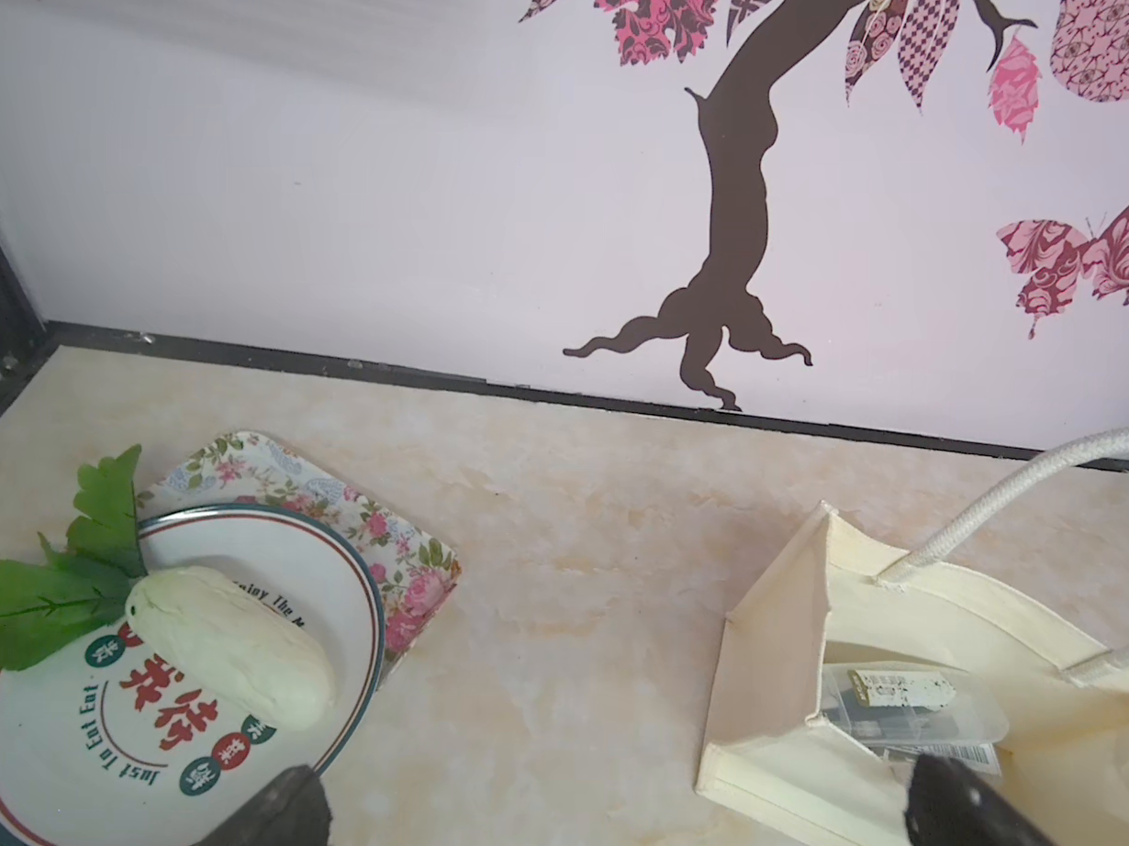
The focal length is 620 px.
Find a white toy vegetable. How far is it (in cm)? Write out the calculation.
Location: (196, 618)
Edge pixels: (139, 580), (328, 709)
Span in the image = √((328 − 139)² + (709 − 580)²) = 229 px
Physical span ≈ 12.5 cm
Distance = focal length × physical span ÷ span in the image = 620 × 12.5 ÷ 229 = 33.8 cm
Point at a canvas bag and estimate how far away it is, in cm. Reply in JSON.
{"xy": [852, 599], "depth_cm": 37.6}
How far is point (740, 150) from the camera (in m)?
0.482
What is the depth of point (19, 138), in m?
0.426
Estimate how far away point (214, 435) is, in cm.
46.7
